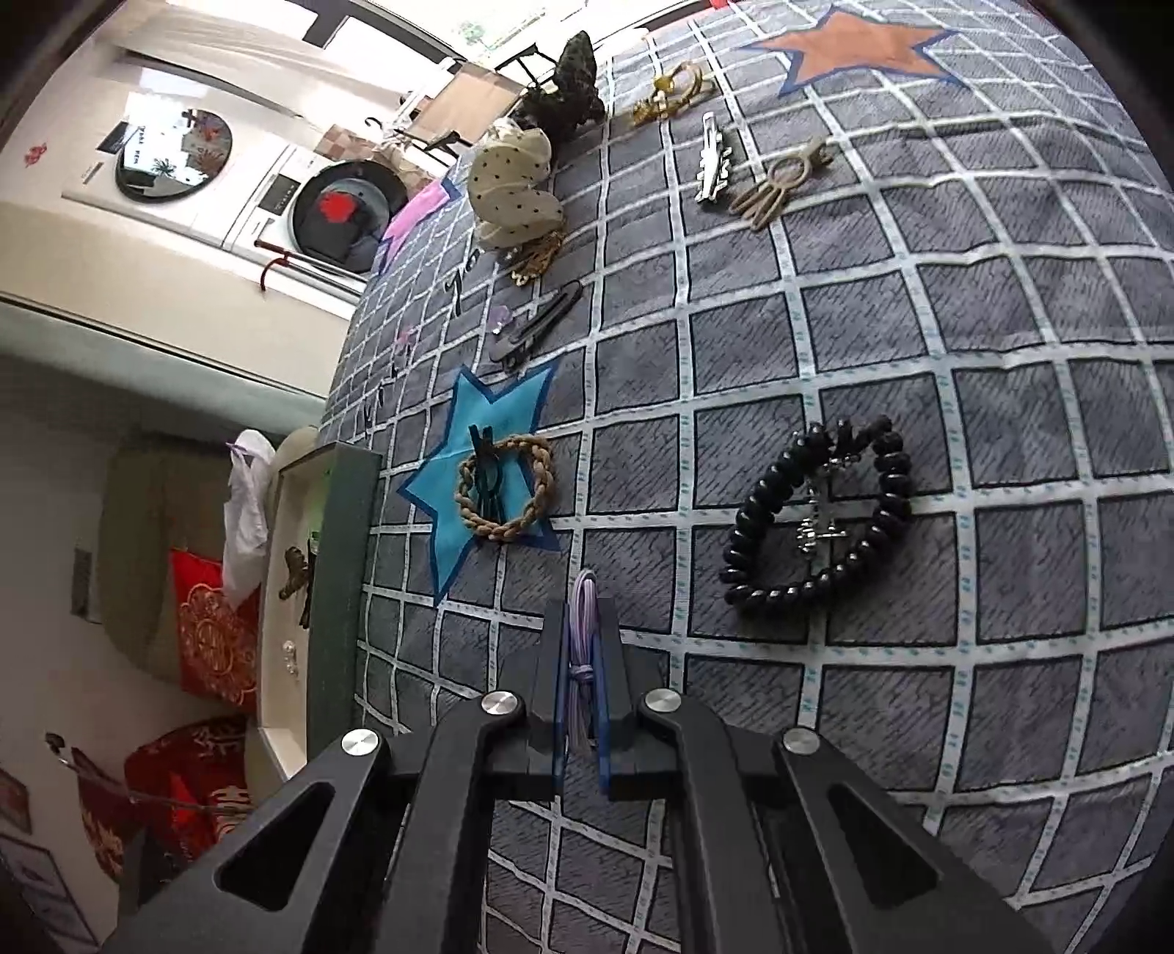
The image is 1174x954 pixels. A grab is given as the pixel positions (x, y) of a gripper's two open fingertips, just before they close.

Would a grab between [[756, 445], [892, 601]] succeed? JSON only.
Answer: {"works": true}

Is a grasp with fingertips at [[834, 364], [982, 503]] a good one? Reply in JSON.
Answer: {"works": false, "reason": "slips"}

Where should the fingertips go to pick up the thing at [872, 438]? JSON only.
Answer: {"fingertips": [[753, 450], [884, 606]]}

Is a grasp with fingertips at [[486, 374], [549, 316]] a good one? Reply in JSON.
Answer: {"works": false, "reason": "slips"}

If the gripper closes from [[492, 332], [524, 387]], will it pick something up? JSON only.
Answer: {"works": true}

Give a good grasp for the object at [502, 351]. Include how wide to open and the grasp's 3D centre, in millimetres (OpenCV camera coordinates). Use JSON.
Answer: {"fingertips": [[506, 321], [529, 376]], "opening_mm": 49, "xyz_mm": [-29, -78, 216]}

